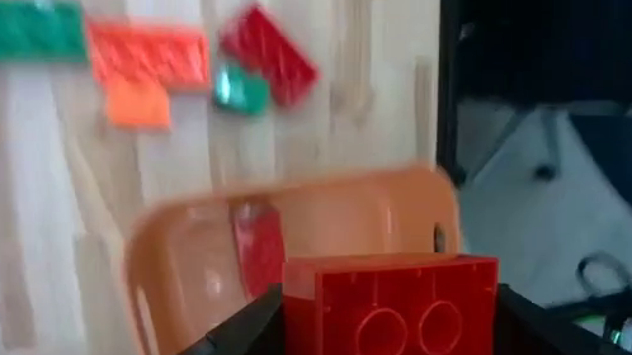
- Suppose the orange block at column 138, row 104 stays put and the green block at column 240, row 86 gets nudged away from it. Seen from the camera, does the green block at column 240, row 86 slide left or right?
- Right
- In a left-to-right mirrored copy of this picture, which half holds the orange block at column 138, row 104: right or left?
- Right
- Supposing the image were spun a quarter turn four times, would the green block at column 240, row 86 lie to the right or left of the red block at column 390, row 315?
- Left
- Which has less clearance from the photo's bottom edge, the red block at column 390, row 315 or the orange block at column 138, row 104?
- The red block
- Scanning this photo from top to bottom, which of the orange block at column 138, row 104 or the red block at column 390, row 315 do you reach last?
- The red block
